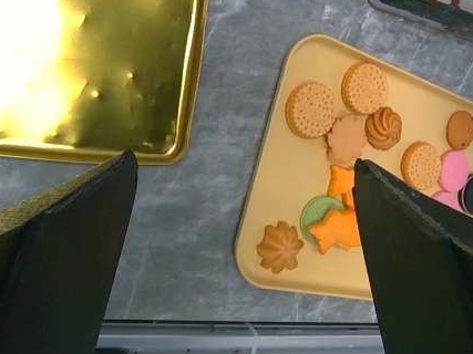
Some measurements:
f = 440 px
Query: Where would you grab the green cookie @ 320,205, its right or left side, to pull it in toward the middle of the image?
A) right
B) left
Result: B
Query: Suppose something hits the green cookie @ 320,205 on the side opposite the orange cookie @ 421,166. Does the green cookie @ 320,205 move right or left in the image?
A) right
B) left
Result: A
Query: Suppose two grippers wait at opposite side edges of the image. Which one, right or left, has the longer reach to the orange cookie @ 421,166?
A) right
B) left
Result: B
